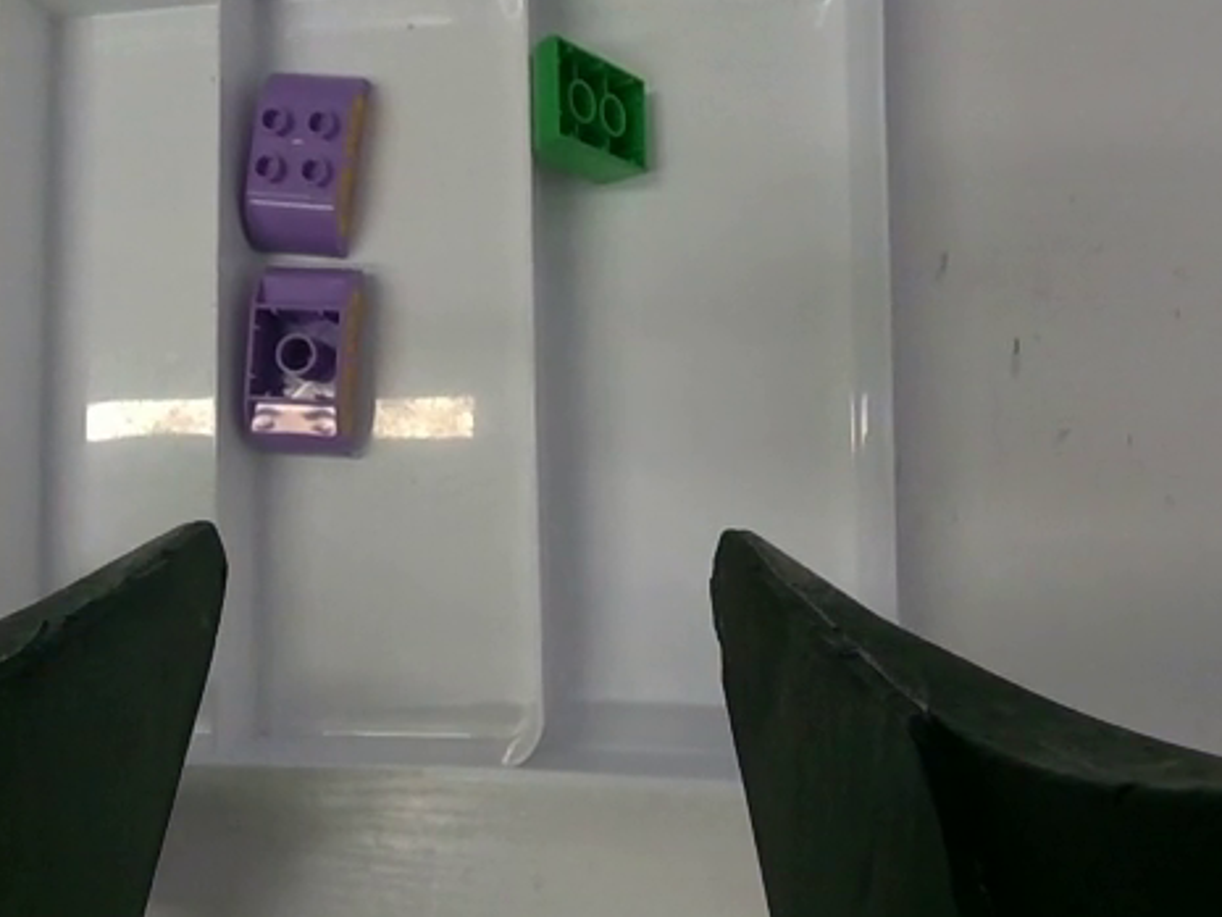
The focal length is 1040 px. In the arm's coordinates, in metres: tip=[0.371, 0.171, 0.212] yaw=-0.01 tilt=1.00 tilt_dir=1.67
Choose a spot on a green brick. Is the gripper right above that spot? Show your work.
Green brick: pixel (587, 101)
Where the gripper would land: (588, 548)
Gap right in the picture: about 0.004 m
Gap up in the picture: about 0.137 m
Picture right, in the arm's axes = (cos(yaw), sin(yaw)) = (cos(-0.01), sin(-0.01)) = (1.000, -0.010)
Picture up, in the arm's axes = (-sin(yaw), cos(yaw)) = (0.010, 1.000)
Move = gap right * picture right + gap up * picture up = 0.004 * (1.000, -0.010) + 0.137 * (0.010, 1.000) = (0.005, 0.137) m
New position = tip + move = (0.371, 0.171) + (0.005, 0.137) = (0.376, 0.308) m
Distance to move = sqrt(0.005^2 + 0.137^2) = 0.137 m
Lined up (within 0.02 m)? 0.137 >= 0.02, so no
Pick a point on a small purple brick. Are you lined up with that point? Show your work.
Small purple brick: pixel (306, 130)
Where the gripper would land: (588, 548)
Gap right in the picture: about -0.089 m
Gap up in the picture: about 0.136 m
Picture right, in the arm's axes = (cos(yaw), sin(yaw)) = (cos(-0.01), sin(-0.01)) = (1.000, -0.010)
Picture up, in the arm's axes = (-sin(yaw), cos(yaw)) = (0.010, 1.000)
Move = gap right * picture right + gap up * picture up = -0.089 * (1.000, -0.010) + 0.136 * (0.010, 1.000) = (-0.088, 0.137) m
New position = tip + move = (0.371, 0.171) + (-0.088, 0.137) = (0.283, 0.308) m
Distance to move = sqrt((-0.088)^2 + 0.137^2) = 0.163 m
Lined up (within 0.02 m)? 0.163 >= 0.02, so no
